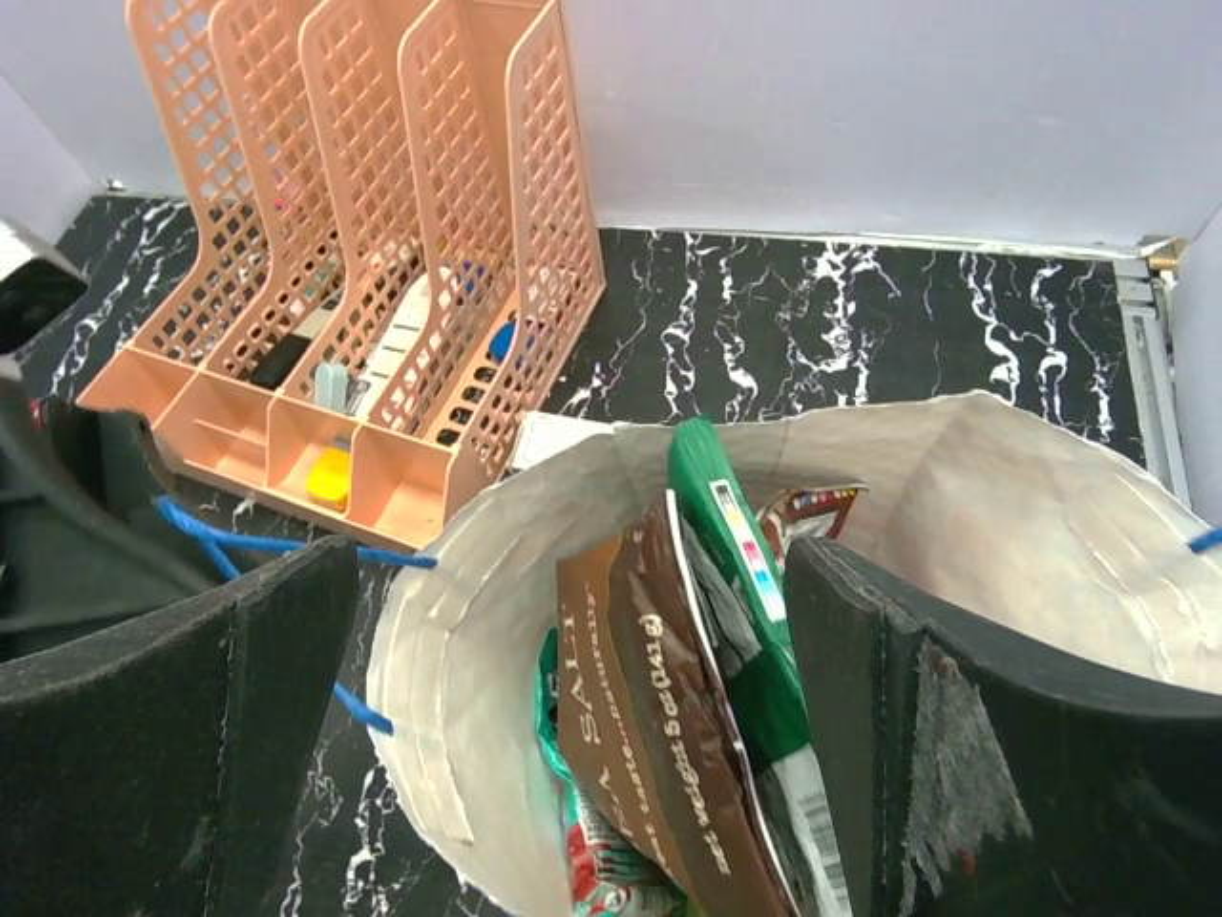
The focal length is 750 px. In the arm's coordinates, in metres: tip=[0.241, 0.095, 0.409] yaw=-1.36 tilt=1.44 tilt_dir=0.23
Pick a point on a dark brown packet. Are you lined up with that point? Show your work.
Dark brown packet: at (676, 793)
Spot straight below the gripper: (639, 731)
Error right in the picture ≈ 0.013 m
Error up in the picture ≈ -0.022 m
Picture right, in the arm's axes = (cos(yaw), sin(yaw)) = (cos(-1.36), sin(-1.36)) = (0.209, -0.978)
Picture up, in the arm's axes = (-sin(yaw), cos(yaw)) = (0.978, 0.209)
Move = error right × picture right + error up × picture up = 0.013 × (0.209, -0.978) + (-0.022) × (0.978, 0.209) = (-0.019, -0.017) m
New position = tip + move = (0.241, 0.095) + (-0.019, -0.017) = (0.222, 0.078) m
Length of the move = √((-0.019)² + (-0.017)²) = 0.025 m
Lined up (within 0.02 m)? 0.025 ≥ 0.02, so no
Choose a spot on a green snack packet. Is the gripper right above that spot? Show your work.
Green snack packet: at (613, 879)
Spot straight below the gripper: (639, 731)
Error right in the picture ≈ -0.024 m
Error up in the picture ≈ -0.043 m
Picture right, in the arm's axes = (cos(yaw), sin(yaw)) = (cos(-1.36), sin(-1.36)) = (0.209, -0.978)
Picture up, in the arm's axes = (-sin(yaw), cos(yaw)) = (0.978, 0.209)
Move = error right × picture right + error up × picture up = -0.024 × (0.209, -0.978) + (-0.043) × (0.978, 0.209) = (-0.047, 0.014) m
New position = tip + move = (0.241, 0.095) + (-0.047, 0.014) = (0.194, 0.109) m
Length of the move = √((-0.047)² + 0.014²) = 0.049 m
Lined up (within 0.02 m)? 0.049 ≥ 0.02, so no
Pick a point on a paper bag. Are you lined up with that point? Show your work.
Paper bag: at (1016, 520)
Spot straight below the gripper: (639, 731)
Error right in the picture ≈ 0.177 m
Error up in the picture ≈ 0.096 m
Picture right, in the arm's axes = (cos(yaw), sin(yaw)) = (cos(-1.36), sin(-1.36)) = (0.209, -0.978)
Picture up, in the arm's axes = (-sin(yaw), cos(yaw)) = (0.978, 0.209)
Move = error right × picture right + error up × picture up = 0.177 × (0.209, -0.978) + 0.096 × (0.978, 0.209) = (0.131, -0.153) m
New position = tip + move = (0.241, 0.095) + (0.131, -0.153) = (0.372, -0.058) m
Length of the move = √(0.131² + (-0.153)²) = 0.201 m
Lined up (within 0.02 m)? 0.201 ≥ 0.02, so no
